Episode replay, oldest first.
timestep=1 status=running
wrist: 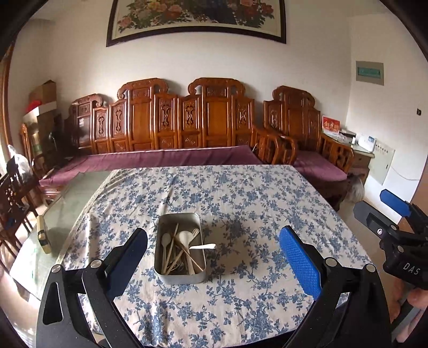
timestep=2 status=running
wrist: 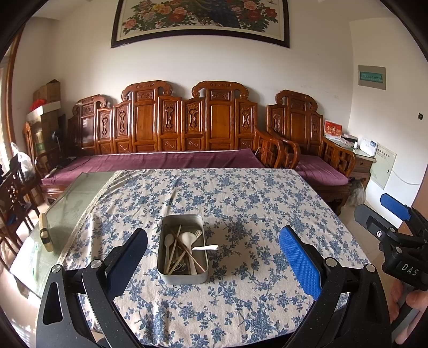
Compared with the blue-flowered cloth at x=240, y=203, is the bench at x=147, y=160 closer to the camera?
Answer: no
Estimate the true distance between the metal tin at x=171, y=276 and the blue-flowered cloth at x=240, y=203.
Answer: 40.5 centimeters
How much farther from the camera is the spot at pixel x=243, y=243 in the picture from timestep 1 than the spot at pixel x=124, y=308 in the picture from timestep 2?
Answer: 20.2 centimeters
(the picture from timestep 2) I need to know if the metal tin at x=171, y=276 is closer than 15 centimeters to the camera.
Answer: no
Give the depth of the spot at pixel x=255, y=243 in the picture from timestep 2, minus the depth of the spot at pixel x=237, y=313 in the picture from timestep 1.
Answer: 19.0 centimeters
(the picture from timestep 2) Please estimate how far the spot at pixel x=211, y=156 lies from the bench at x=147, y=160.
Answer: 52.8 centimeters
